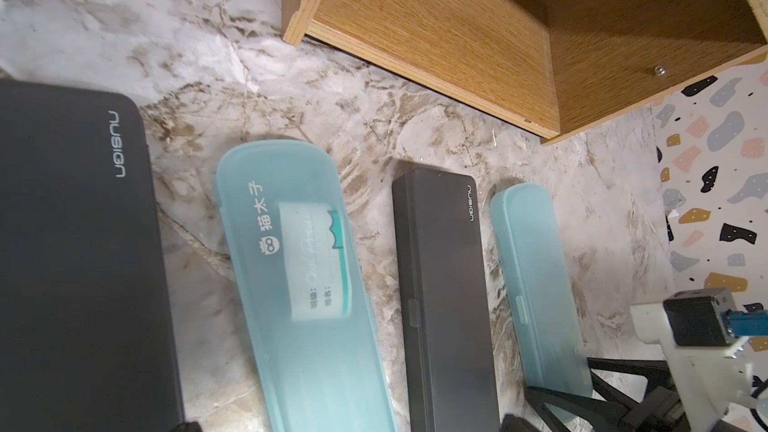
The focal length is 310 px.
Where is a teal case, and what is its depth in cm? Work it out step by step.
Location: (307, 306)
Edge pixels: (252, 345), (373, 316)
Size in the image = √((373 − 252)² + (345 − 316)²) = 124 px
Actual size ≈ 7.5 cm
Depth = focal length × actual size ÷ size in the image = 310 × 7.5 ÷ 124 = 18.8 cm
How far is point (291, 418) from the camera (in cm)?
16.5
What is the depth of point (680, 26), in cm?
25.7
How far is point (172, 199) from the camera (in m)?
0.162
